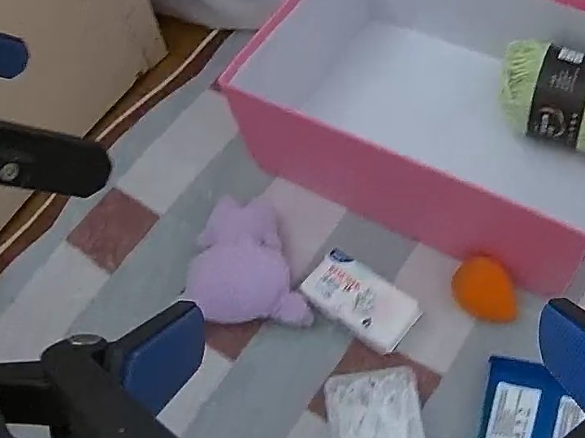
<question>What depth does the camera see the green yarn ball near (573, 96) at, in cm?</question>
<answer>44</answer>
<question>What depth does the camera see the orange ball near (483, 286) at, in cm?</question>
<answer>40</answer>
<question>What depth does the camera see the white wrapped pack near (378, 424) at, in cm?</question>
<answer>36</answer>
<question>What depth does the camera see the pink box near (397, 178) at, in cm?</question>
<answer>40</answer>
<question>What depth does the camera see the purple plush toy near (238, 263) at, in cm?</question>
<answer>42</answer>
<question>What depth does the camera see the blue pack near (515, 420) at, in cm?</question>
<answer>36</answer>
